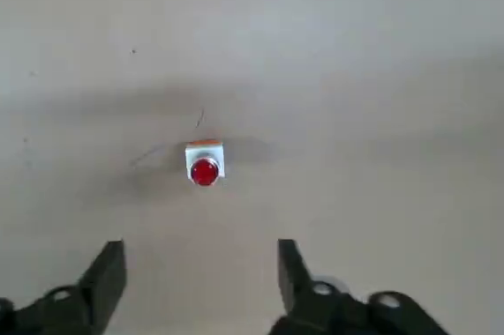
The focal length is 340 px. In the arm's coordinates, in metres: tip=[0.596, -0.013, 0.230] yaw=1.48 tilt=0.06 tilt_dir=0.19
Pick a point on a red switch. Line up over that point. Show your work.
Red switch: at (206, 171)
Spot straight below the gripper: (210, 159)
Error right in the image ≈ -0.004 m
Error up in the image ≈ -0.008 m
Image right, in the arm's axes = (cos(yaw), sin(yaw)) = (cos(1.48), sin(1.48)) = (0.091, 0.996)
Image up, in the arm's axes = (-sin(yaw), cos(yaw)) = (-0.996, 0.091)
Move = error right × image right + error up × image up = -0.004 × (0.091, 0.996) + (-0.008) × (-0.996, 0.091) = (0.008, -0.005) m
Target = tip + move = (0.596, -0.013) + (0.008, -0.005) = (0.604, -0.018) m
Length of the move = √(0.008² + (-0.005)²) = 0.009 m
Lined up to begin with (within 0.02 m)? 0.009 < 0.02, so yes
